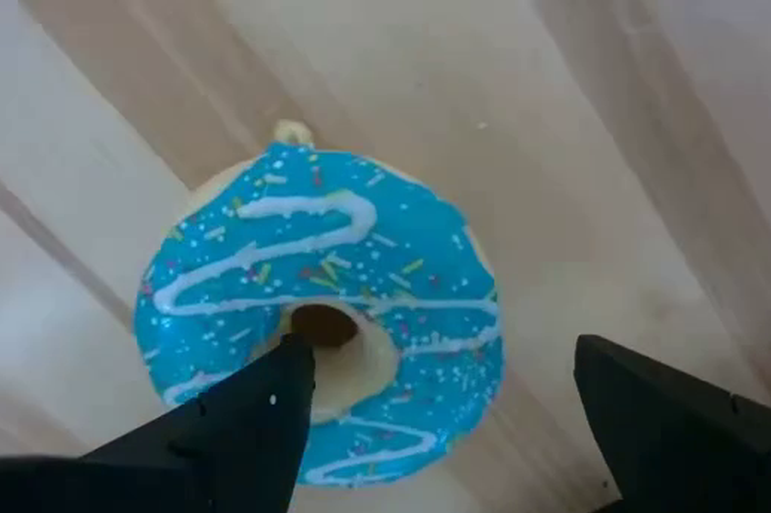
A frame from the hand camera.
Q: Work out how the tool tip must move in its own frame to touch the blue-iced donut. (in cm)
A: left 2.5, up 3.2 and back 1.3
